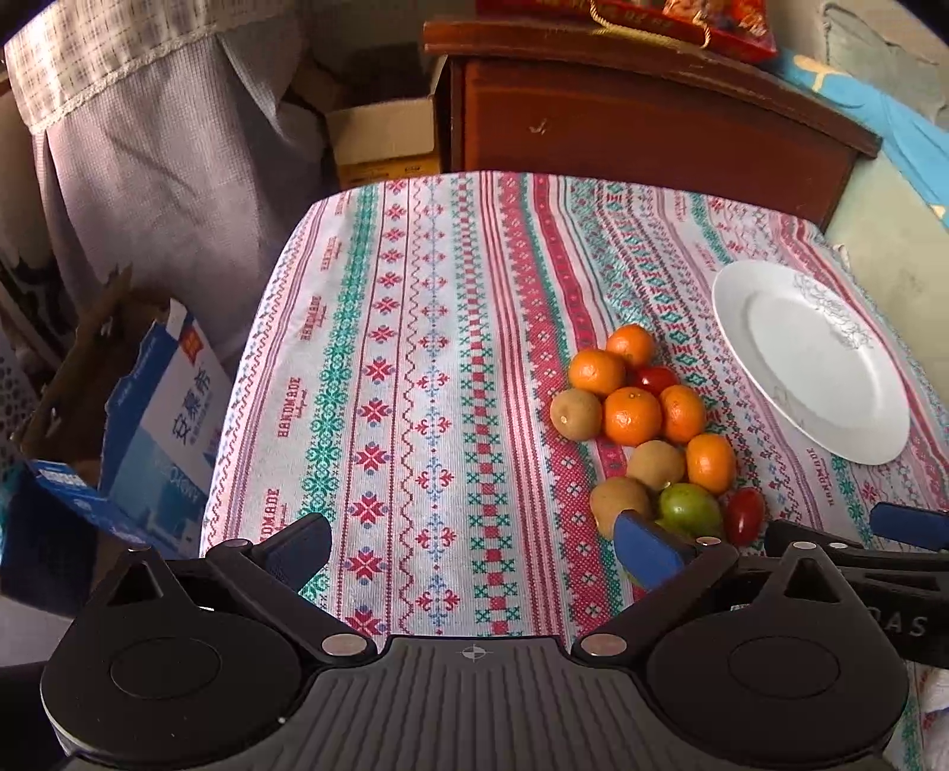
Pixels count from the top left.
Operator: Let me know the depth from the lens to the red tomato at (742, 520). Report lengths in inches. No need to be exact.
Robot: Looks like 7in.
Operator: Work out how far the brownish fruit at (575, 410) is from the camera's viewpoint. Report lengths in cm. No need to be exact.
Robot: 21cm, roughly.
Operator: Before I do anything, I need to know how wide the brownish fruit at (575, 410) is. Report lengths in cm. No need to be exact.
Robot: 3cm
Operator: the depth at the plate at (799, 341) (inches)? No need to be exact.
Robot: Depth: 11in.
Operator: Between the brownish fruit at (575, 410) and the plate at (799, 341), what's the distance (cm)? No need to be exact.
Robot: My estimate is 22cm.
